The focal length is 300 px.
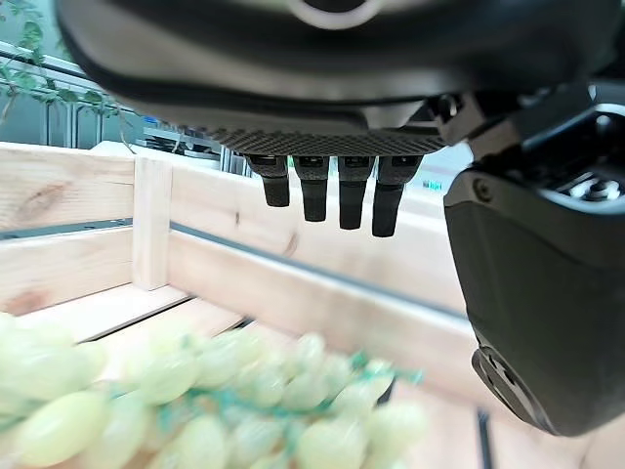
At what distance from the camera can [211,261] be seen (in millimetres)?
311

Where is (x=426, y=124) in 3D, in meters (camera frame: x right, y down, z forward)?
(0.022, -0.027, 0.066)

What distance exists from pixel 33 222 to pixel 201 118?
27.6 cm

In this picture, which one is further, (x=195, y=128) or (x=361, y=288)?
(x=361, y=288)

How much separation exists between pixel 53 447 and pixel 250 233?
0.684 ft

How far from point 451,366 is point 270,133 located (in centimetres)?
23.3

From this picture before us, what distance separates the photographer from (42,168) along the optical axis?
9.21 inches

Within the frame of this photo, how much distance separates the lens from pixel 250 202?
0.931ft

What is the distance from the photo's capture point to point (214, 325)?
27.8 cm

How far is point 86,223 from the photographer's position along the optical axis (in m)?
0.27

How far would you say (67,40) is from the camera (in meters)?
0.04

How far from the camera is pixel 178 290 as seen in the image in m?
0.33

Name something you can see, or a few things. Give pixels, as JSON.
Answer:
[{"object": "green grapes", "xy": [203, 442]}, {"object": "crate boards", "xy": [89, 254]}]

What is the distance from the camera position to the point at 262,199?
27.9 centimetres

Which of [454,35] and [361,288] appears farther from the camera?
[361,288]

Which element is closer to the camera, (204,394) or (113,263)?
(204,394)

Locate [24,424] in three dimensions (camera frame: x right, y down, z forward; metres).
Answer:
(-0.106, 0.063, 0.100)

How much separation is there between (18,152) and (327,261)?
0.25 m
